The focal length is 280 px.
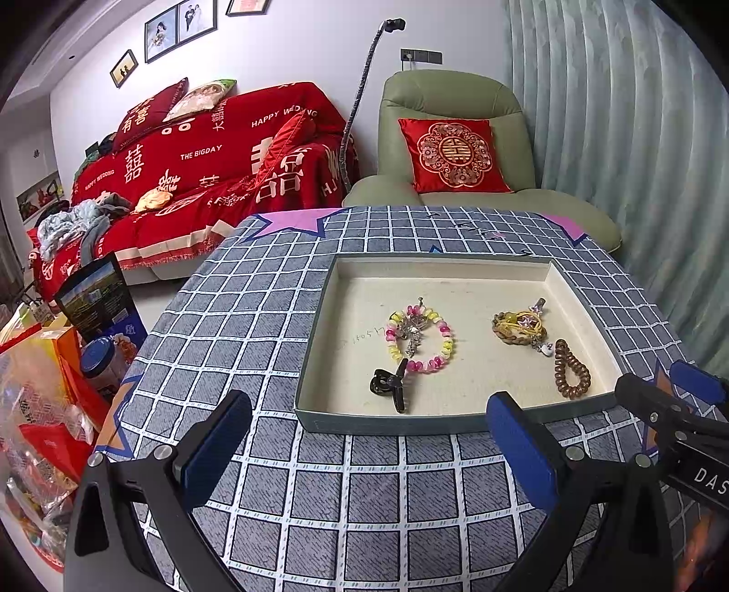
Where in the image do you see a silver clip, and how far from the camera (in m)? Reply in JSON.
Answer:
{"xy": [539, 305], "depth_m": 0.275}

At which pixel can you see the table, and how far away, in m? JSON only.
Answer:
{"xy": [227, 318], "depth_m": 0.304}

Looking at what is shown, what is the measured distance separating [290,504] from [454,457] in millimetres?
120

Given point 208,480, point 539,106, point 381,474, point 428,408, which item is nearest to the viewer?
point 208,480

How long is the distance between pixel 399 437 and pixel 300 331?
0.148m

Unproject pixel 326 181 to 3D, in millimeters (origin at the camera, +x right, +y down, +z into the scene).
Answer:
(-141, -446, 883)

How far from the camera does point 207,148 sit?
1.254m

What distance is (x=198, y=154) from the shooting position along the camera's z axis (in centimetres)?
126.2

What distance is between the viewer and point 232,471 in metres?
0.170

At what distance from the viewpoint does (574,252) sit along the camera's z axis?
411mm

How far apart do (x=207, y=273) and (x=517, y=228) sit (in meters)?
0.553

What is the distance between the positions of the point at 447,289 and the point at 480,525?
0.827ft

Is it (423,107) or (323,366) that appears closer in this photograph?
(323,366)

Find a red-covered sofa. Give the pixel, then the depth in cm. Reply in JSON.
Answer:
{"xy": [205, 159], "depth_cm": 127.6}

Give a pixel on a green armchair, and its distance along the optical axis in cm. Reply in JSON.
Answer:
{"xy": [455, 136], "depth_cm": 94.9}

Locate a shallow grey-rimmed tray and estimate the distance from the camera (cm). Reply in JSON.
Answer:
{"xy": [315, 328], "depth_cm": 24.3}

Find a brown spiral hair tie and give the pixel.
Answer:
[571, 371]

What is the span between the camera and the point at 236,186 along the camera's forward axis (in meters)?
1.089

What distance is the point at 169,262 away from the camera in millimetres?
1085

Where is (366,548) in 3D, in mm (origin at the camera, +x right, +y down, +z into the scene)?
(-1, 149, 132)

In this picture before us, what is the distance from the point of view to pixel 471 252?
400 millimetres

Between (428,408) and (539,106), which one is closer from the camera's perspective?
(428,408)

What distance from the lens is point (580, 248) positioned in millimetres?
424
